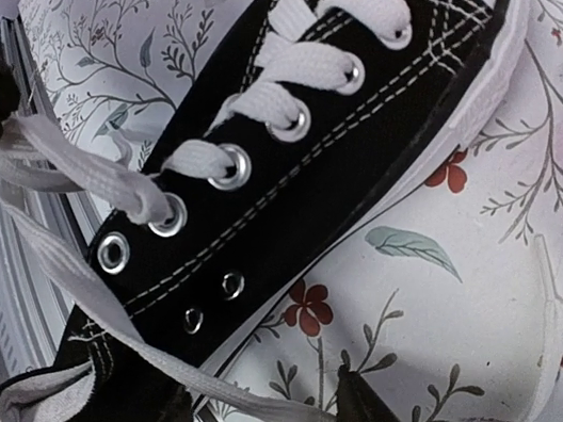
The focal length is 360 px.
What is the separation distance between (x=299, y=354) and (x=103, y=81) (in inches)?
7.63

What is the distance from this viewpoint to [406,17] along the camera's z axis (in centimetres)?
6.9

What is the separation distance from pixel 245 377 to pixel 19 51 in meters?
0.442

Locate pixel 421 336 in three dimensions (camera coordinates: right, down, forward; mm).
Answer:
(42, 37, 98)

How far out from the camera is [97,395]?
0.089 meters

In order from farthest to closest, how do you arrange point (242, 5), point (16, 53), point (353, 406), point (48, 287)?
point (16, 53) → point (48, 287) → point (242, 5) → point (353, 406)

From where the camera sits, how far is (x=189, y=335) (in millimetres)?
96

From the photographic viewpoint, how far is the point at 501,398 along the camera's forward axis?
83 millimetres

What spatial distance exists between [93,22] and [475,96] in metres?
0.273

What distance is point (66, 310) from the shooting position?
0.179 m

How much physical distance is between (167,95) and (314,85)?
118mm

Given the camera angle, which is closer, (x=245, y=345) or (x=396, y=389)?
(x=396, y=389)

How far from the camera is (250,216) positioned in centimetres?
8.0

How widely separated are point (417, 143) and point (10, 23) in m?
0.643

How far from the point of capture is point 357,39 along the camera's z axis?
0.072 meters

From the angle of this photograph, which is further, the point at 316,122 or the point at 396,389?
the point at 396,389

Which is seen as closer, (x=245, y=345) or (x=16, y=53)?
(x=245, y=345)

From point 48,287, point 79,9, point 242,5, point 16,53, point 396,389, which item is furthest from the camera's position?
point 16,53

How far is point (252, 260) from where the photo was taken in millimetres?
88

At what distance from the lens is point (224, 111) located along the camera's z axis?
3.26 inches

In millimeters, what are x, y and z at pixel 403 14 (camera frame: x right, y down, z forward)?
(27, -43, 69)

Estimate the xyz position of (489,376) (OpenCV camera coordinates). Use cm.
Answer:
(6.1, 4.7, 8.6)

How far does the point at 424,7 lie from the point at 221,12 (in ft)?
0.399
